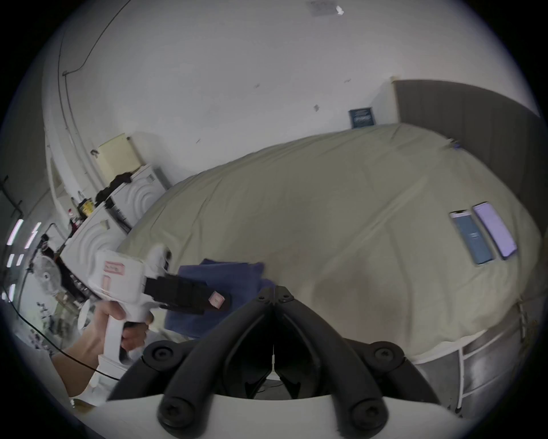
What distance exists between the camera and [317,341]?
53 millimetres

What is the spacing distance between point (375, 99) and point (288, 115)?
2.130ft

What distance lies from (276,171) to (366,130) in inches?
22.00

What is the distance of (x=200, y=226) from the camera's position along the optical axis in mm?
529

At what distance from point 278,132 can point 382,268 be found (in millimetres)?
1144

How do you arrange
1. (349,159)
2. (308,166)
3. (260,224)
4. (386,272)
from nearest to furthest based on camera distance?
(386,272)
(260,224)
(349,159)
(308,166)

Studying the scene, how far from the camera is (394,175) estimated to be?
35.9 centimetres

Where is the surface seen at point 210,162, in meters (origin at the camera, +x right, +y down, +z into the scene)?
(-0.576, -0.517, 1.330)

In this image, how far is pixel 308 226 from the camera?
353 millimetres

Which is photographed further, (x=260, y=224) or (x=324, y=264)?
(x=260, y=224)

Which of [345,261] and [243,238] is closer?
[345,261]

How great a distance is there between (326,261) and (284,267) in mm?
80

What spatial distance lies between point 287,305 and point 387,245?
10.01 inches

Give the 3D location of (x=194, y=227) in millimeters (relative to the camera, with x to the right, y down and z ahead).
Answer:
(-288, 27, 542)

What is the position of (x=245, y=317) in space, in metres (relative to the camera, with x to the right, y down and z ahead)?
(-0.015, 0.049, 0.071)

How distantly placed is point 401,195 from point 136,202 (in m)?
1.711

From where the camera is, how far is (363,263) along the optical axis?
0.792 feet

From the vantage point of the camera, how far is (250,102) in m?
0.960

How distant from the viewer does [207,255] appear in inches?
15.71

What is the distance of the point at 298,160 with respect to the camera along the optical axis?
0.648m

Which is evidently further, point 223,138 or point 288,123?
point 223,138

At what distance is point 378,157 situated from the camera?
45.0 cm

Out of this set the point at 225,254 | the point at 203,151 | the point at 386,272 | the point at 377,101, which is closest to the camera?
the point at 386,272
